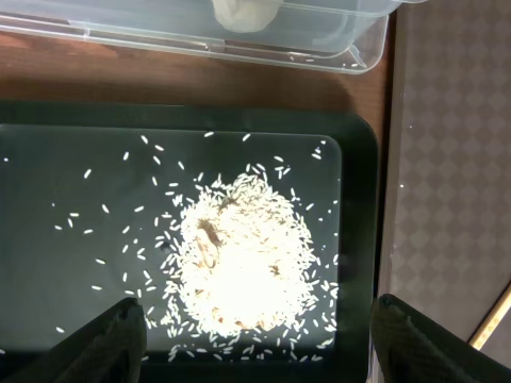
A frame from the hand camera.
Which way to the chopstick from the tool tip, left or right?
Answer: Right
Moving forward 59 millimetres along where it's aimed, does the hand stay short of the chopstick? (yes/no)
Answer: Yes
